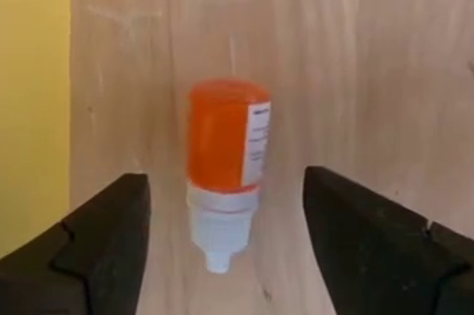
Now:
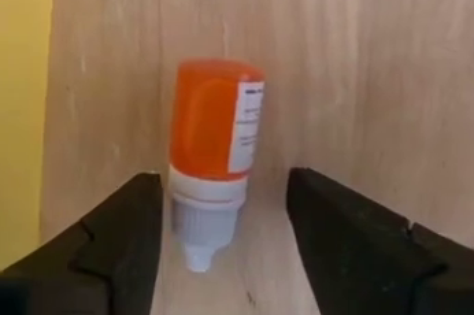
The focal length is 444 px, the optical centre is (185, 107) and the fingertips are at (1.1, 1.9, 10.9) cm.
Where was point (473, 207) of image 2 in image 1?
[471, 203]
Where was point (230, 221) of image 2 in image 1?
[245, 227]
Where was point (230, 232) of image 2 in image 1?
[246, 237]
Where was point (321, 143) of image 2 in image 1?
[325, 145]
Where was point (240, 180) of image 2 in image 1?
[252, 191]
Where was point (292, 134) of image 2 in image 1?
[298, 138]
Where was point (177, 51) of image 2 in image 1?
[187, 69]
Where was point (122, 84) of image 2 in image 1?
[138, 102]
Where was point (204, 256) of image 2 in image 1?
[223, 259]
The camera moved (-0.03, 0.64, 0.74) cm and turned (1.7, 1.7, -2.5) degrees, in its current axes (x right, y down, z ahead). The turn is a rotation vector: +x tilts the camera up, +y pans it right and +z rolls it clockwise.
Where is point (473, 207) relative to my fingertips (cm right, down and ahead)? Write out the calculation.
In image 1: (471, 203)
Lens distortion: small
With the camera's turn undone = (471, 203) rotated by (-1.7, -1.7, 2.5) degrees = (450, 227)
Parallax in x = 450 - 473 = -23 px
Pixels from centre = 450 - 185 = 265 px
Depth = (focal length · move right - pixels from centre · move ahead) / parallax = (444 · (-0.03) - 265 · 0.74) / (-23) = (-13.32 - 196.1) / (-23) = -209.42 / (-23) = 9.1 cm
Right of the camera = (x - centre x) · depth / focal length = (473 - 185) · 9.1 / 444 = 5.9 cm
Down from the camera = (y - centre y) · depth / focal length = (207 - 107) · 9.1 / 444 = 2.0 cm
From the fingertips = (right, down, depth) - fingertips = (5.9, 2.0, 9.1) - (1.1, 1.9, 10.9) = (4.8, 0.1, -1.8) cm
Between the fingers? maybe
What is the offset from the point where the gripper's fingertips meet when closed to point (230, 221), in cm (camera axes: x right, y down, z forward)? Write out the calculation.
In image 1: (245, 227)
Lens distortion: small
With the camera's turn undone = (245, 227) rotated by (-1.7, -1.7, 2.5) degrees = (226, 243)
Parallax in y = 243 - 221 = 22 px
Pixels from centre = 243 - 107 = 136 px
Depth = (focal length · move down - pixels from centre · move ahead) / parallax = (444 · 0.64 - 136 · 0.74) / 22 = (284.16 - 100.64) / 22 = 183.52 / 22 = 8.3 cm
Right of the camera = (x - centre x) · depth / focal length = (230 - 185) · 8.3 / 444 = 0.8 cm
Down from the camera = (y - centre y) · depth / focal length = (221 - 107) · 8.3 / 444 = 2.1 cm
From the fingertips = (right, down, depth) - fingertips = (0.8, 2.1, 8.3) - (1.1, 1.9, 10.9) = (-0.3, 0.2, -2.6) cm
Between the fingers? maybe
